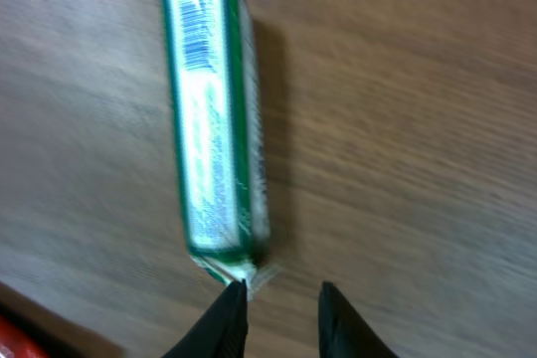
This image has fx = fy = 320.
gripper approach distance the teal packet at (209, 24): 39 mm.
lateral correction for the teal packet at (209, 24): Left.
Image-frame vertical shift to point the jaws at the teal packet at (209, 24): Up.
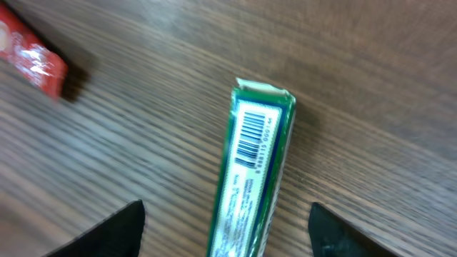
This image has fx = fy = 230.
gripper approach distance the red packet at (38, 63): 73 mm.
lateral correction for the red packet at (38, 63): Left.
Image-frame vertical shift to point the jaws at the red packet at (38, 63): Up.
